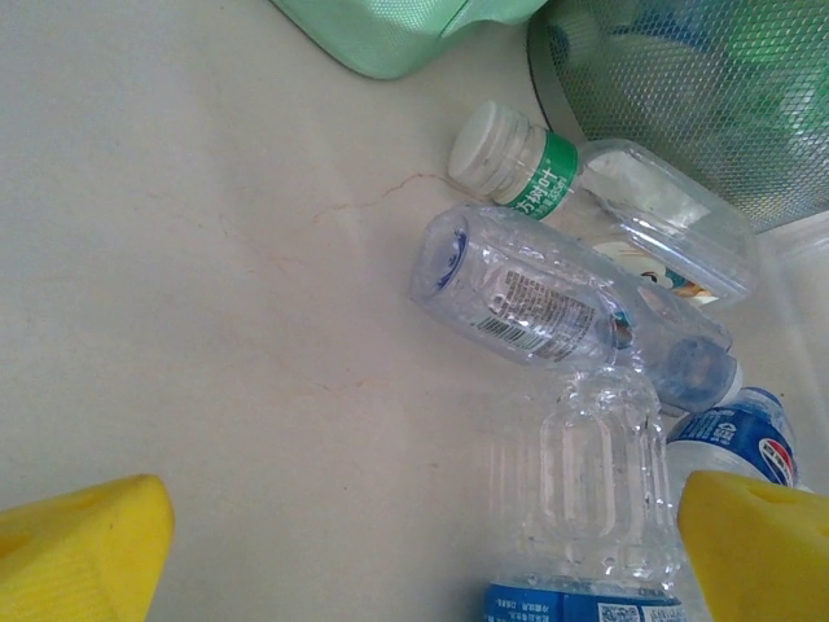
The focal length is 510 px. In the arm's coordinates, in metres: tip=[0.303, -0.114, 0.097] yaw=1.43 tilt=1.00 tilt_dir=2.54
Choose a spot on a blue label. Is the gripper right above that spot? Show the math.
Blue label: at (508, 603)
Where the gripper would land: (273, 511)
Error right in the image ~ 0.069 m
Error up in the image ~ -0.028 m
Image right, in the arm's axes = (cos(yaw), sin(yaw)) = (cos(1.43), sin(1.43)) = (0.140, 0.990)
Image up, in the arm's axes = (-sin(yaw), cos(yaw)) = (-0.990, 0.140)
Move = error right * image right + error up * image up = 0.069 * (0.140, 0.990) + (-0.028) * (-0.990, 0.140) = (0.037, 0.064) m
Target = tip + move = (0.303, -0.114) + (0.037, 0.064) = (0.340, -0.050) m
Length of the move = sqrt(0.037**2 + 0.064**2) = 0.074 m
Lined up (within 0.02 m)? 0.074 >= 0.02, so no
